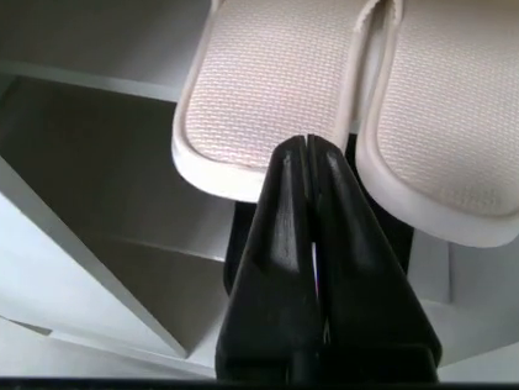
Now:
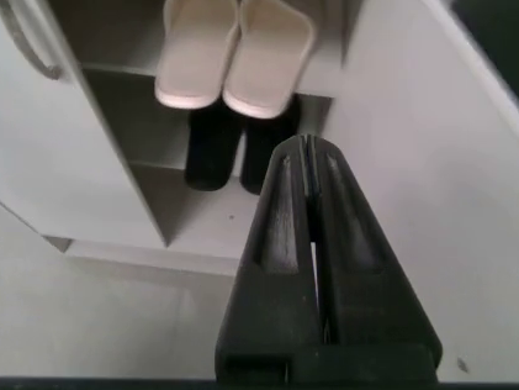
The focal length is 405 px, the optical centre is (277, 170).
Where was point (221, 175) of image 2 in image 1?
hidden
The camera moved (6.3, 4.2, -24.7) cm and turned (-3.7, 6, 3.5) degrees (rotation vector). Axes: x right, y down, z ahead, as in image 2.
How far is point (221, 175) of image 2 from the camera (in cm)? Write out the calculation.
Same point in image 1: hidden, so can't triangulate
Depth by eye ≈ 64.9 cm
